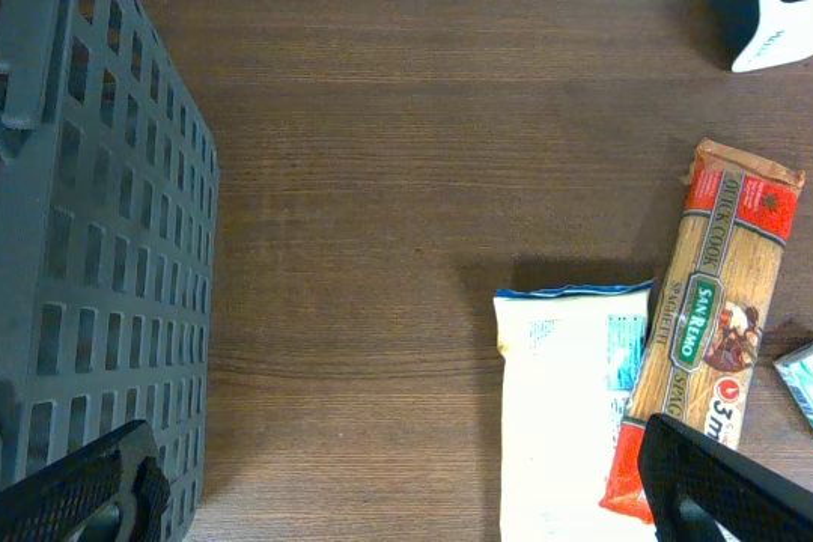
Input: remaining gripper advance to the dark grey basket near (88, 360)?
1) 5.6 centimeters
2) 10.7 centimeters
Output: 2
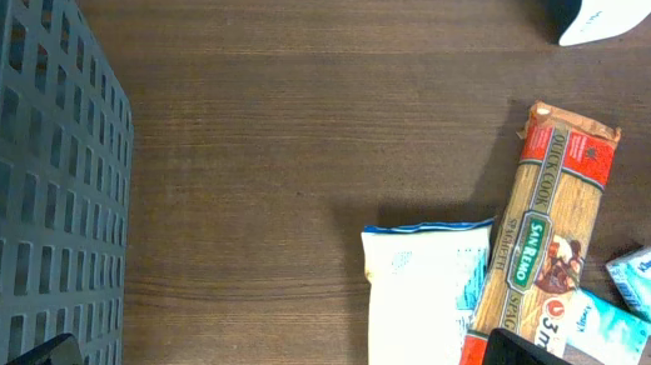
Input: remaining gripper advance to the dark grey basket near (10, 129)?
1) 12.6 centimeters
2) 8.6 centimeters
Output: 1
